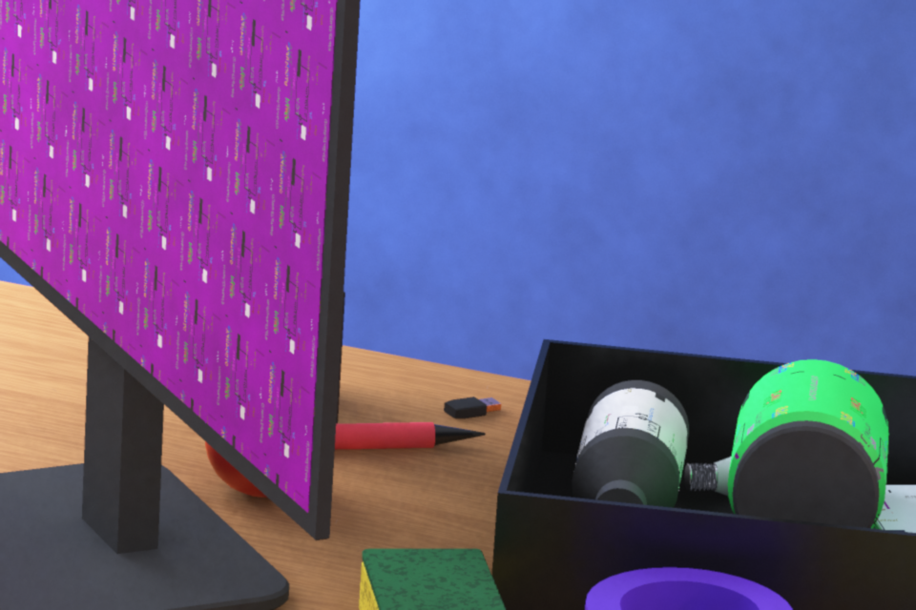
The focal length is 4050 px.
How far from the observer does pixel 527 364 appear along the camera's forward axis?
300.4 centimetres

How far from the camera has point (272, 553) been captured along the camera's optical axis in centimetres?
233.5

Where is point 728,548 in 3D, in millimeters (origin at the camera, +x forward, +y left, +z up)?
(2238, -150, -135)

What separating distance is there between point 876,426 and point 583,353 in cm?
23.1

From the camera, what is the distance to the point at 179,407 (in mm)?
2162

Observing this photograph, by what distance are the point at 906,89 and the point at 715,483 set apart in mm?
503

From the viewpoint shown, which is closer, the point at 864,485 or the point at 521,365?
the point at 864,485

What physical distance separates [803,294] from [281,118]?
3.177 feet

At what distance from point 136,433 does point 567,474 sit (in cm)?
31.9

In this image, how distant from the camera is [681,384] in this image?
2482 mm

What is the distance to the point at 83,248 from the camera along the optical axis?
226.8cm

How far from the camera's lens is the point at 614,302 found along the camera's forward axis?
9.725 ft

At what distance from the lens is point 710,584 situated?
2.210 m

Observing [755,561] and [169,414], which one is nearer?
[755,561]

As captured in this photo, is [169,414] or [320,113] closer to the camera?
[320,113]

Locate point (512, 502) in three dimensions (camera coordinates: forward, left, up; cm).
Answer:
(224.5, -3.0, -11.0)

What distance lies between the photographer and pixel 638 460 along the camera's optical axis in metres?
2.356

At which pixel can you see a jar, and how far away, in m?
[810,447], 2.266 m
